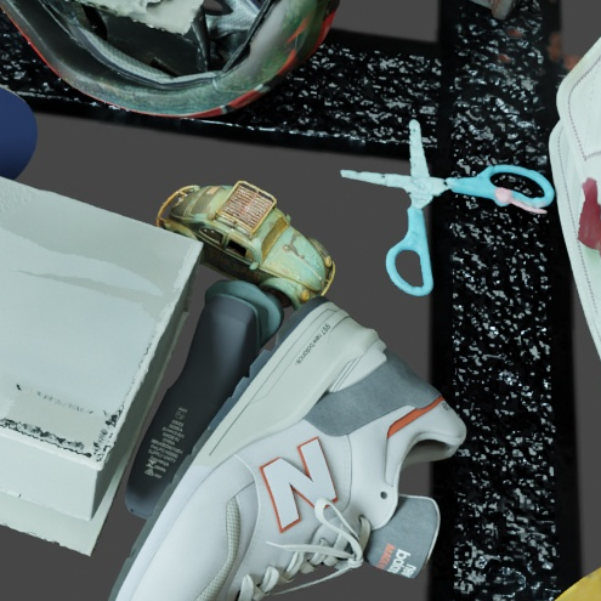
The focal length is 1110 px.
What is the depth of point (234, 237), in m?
0.63
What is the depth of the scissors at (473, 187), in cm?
69.4
